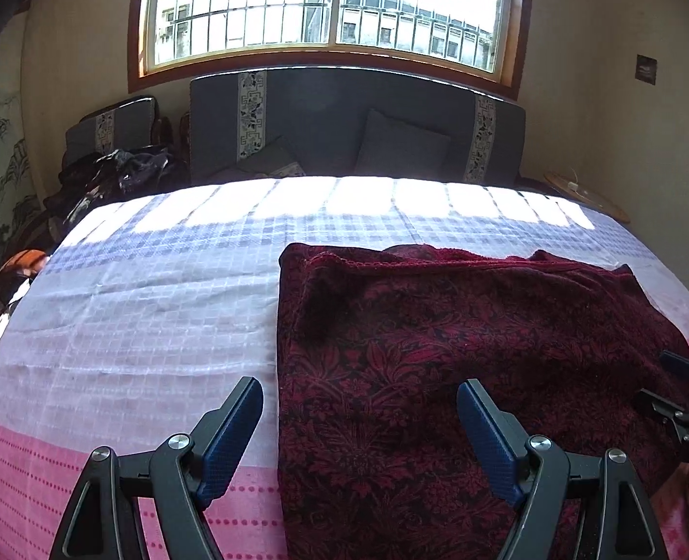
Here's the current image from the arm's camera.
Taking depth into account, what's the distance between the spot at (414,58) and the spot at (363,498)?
About 64.6 inches
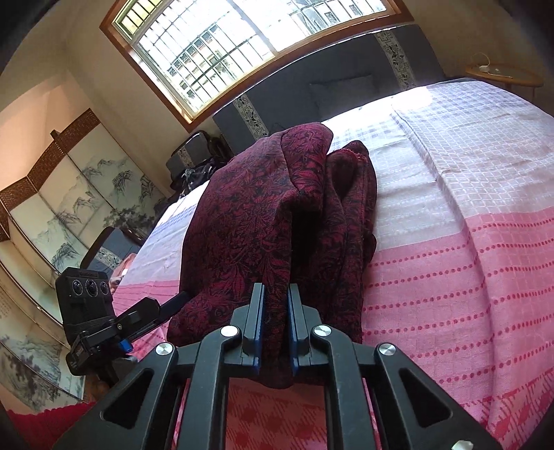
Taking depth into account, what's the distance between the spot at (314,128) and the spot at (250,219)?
About 4.9 inches
